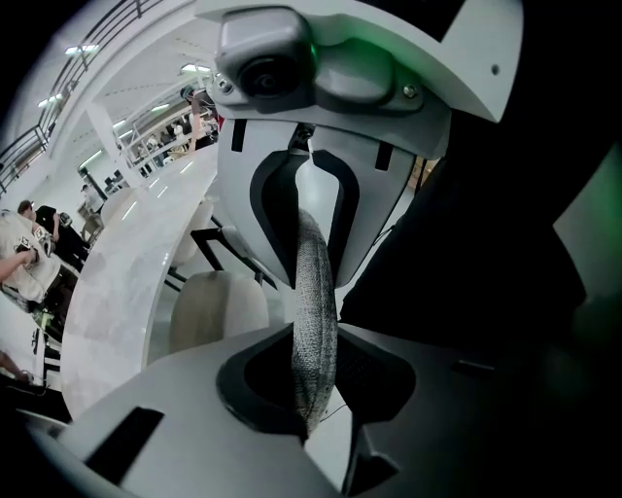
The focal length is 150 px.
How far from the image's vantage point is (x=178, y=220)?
24.6cm

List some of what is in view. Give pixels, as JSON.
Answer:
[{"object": "seat", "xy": [217, 310]}, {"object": "grey backrest", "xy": [313, 320]}]

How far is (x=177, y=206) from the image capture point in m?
0.276
